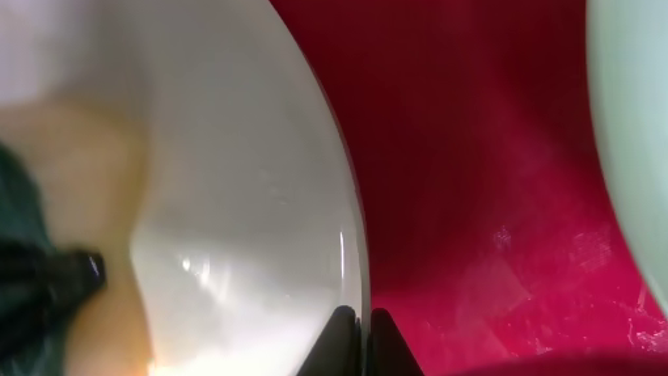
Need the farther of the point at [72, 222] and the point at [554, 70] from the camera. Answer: The point at [72, 222]
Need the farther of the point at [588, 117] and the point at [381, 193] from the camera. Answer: The point at [381, 193]
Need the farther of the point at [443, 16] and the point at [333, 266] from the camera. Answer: The point at [333, 266]
